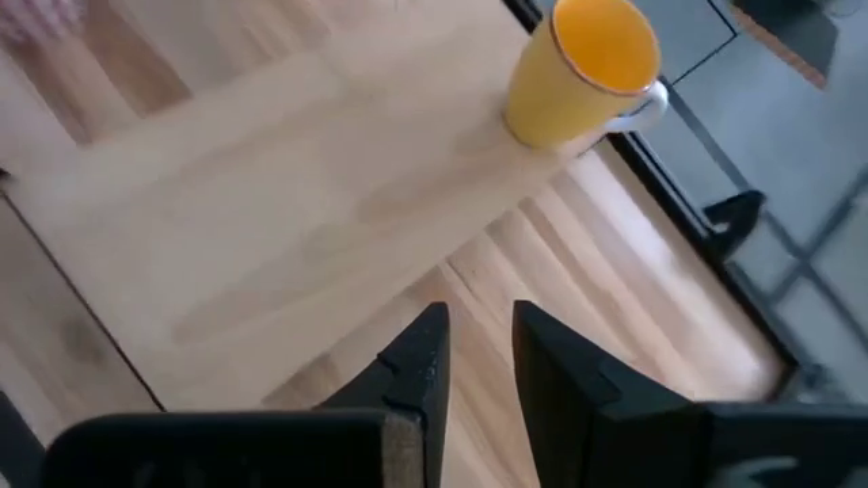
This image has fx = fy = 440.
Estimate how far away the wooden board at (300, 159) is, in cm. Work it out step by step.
Real size ≈ 19.6 cm
Edges: (240, 77), (398, 294)
Size in the image = √((398 - 240)² + (294 - 77)²) = 268 px
Depth = focal length · real size / size in the image = 440 · 19.6 / 268 = 32.2 cm
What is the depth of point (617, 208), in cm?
44.8
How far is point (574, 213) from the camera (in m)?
0.430
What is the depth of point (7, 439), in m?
0.264
